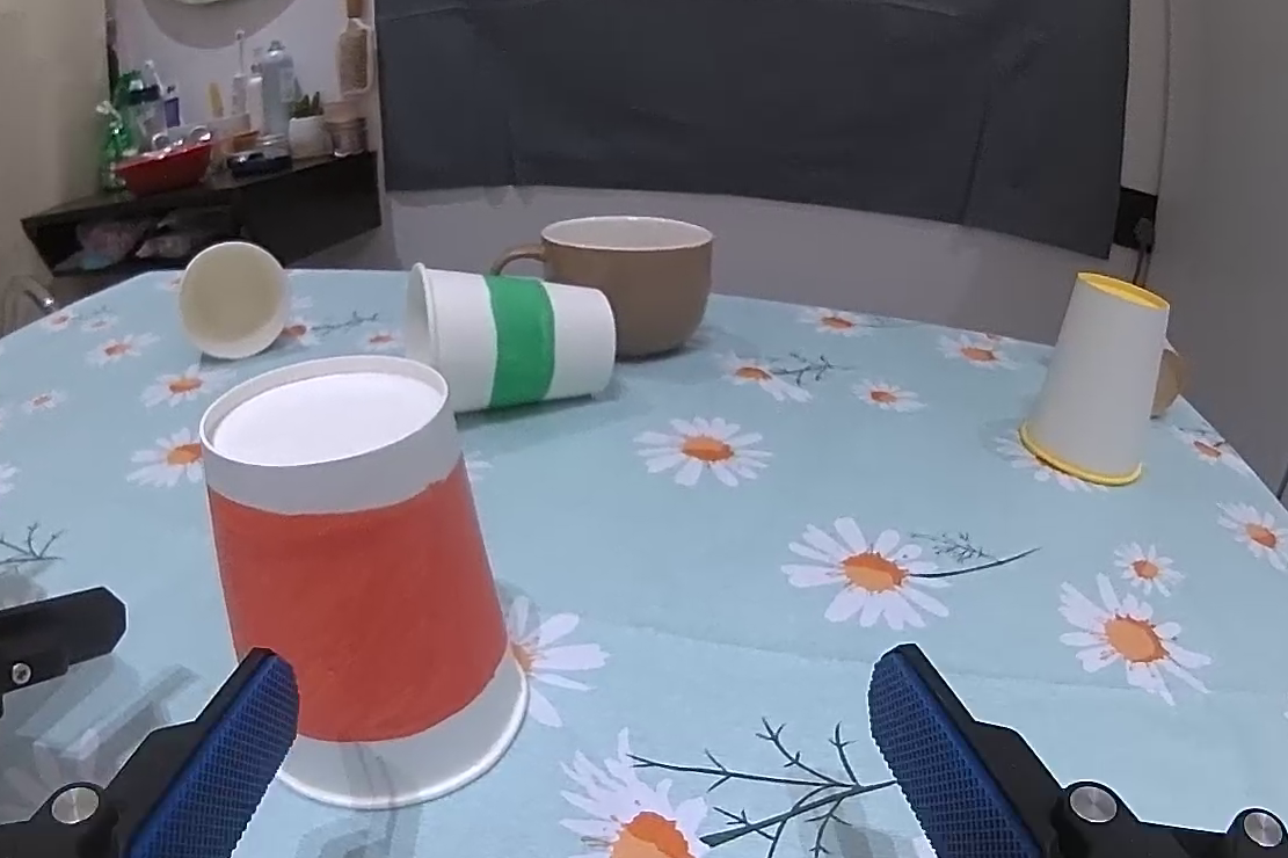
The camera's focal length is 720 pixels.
Q1. If the photo were read like a map with north at the top, which of the tall red-and-white paper cup at (x=354, y=565) or the brown mug at (x=649, y=267) would be further south?
(A) the brown mug (B) the tall red-and-white paper cup
A1. B

Q2. If a vertical crop line were drawn between the brown mug at (x=649, y=267) and the tall red-and-white paper cup at (x=354, y=565), which side, right or left, should you keep to retain the tall red-and-white paper cup at (x=354, y=565)?
(A) left (B) right
A2. A

Q3. At a constant speed, which of the tall red-and-white paper cup at (x=354, y=565) or the brown mug at (x=649, y=267) would the camera reach later if heading straight for it?
(A) the brown mug (B) the tall red-and-white paper cup
A3. A

Q4. Scanning this photo from top to bottom, which do you reach first, the tall red-and-white paper cup at (x=354, y=565) or the white paper cup at (x=508, y=340)?
(A) the tall red-and-white paper cup (B) the white paper cup
A4. B

Q5. Tapping the tall red-and-white paper cup at (x=354, y=565) on its right side as the camera sees it: will that move the tall red-and-white paper cup at (x=354, y=565) away from the brown mug at (x=649, y=267)?
(A) no (B) yes
A5. B

